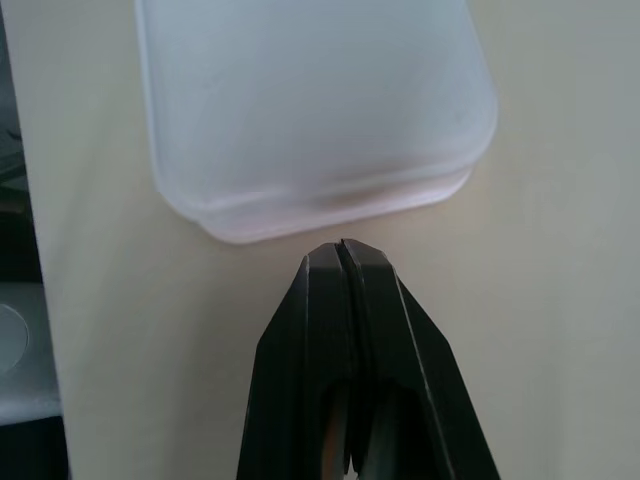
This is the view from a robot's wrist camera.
the surface at (336, 216) range from camera: 11.1 centimetres
the surface at (421, 203) depth value: 11.6 centimetres
depth reading for the surface at (264, 241): 11.4 centimetres
the surface at (556, 316) depth: 11.0 centimetres
distance from camera to the surface at (449, 128): 10.1 centimetres
